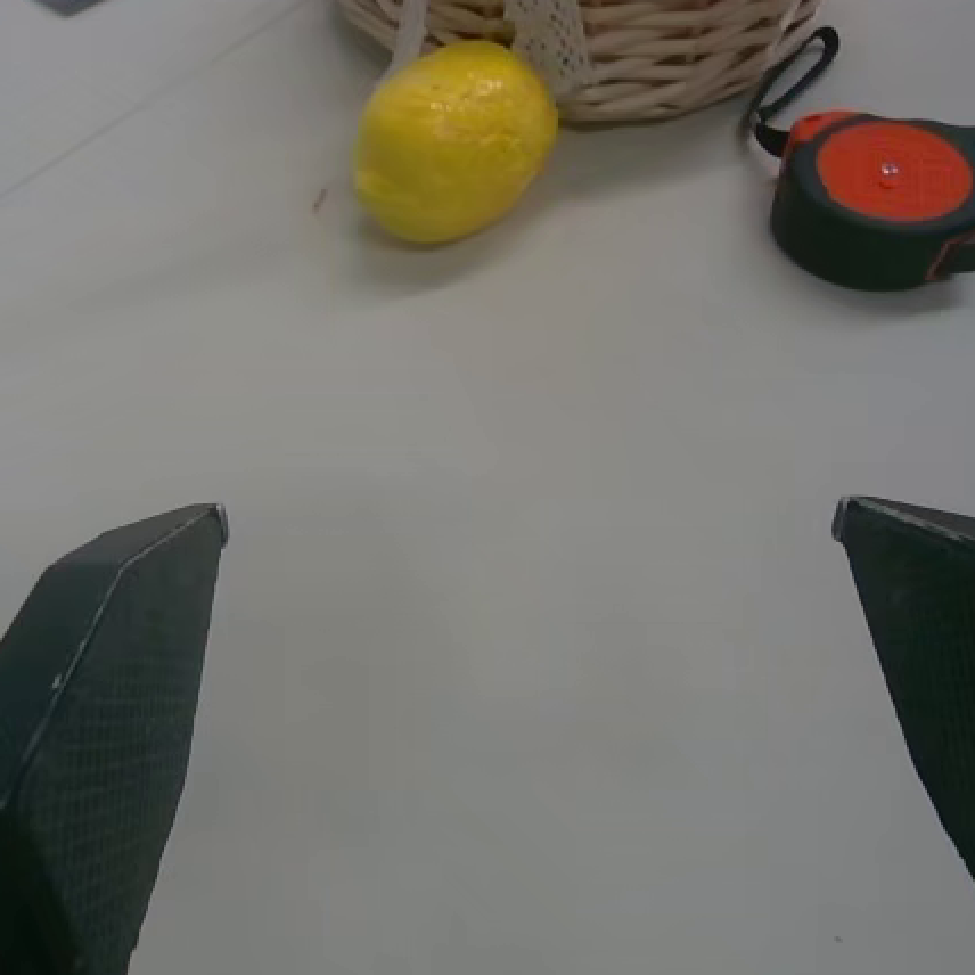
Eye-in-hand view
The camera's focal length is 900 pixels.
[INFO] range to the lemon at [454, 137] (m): 0.256
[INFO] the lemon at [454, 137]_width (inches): 2.7
